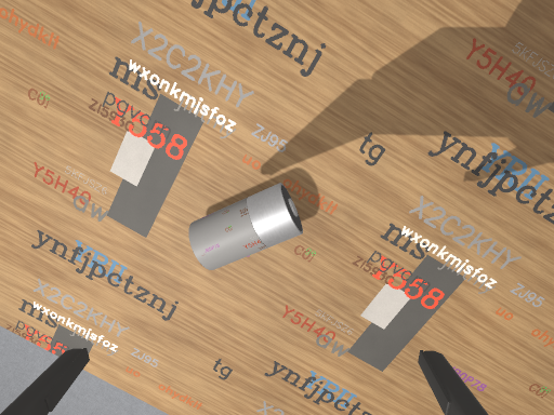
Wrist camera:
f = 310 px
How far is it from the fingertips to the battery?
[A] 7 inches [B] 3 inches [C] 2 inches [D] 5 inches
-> [B] 3 inches
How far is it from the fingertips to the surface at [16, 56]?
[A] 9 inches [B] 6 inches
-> [A] 9 inches
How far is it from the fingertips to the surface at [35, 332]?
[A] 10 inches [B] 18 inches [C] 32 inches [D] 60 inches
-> [A] 10 inches
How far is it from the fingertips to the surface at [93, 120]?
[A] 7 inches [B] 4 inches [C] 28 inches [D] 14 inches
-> [A] 7 inches
